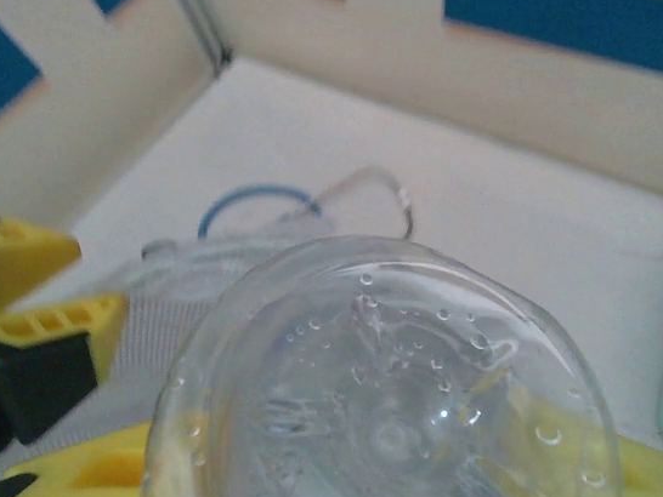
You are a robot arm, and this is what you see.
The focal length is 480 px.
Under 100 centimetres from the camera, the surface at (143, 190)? Yes.
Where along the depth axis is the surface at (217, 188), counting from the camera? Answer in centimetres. 61.9 centimetres.
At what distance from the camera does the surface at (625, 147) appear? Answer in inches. 19.2 inches.
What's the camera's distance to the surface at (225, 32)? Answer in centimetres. 74.6 centimetres.
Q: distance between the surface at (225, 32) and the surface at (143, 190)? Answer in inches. 11.5 inches.
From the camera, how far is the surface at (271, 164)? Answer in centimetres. 62.0 centimetres.
